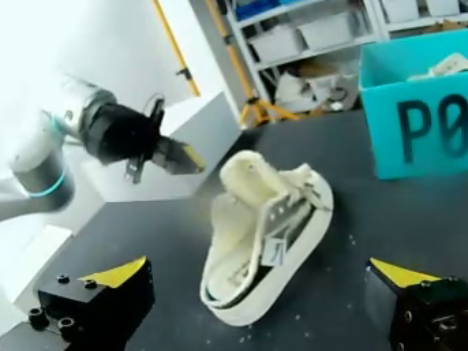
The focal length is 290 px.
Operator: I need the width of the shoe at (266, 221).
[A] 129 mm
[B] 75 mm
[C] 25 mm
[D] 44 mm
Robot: [A]
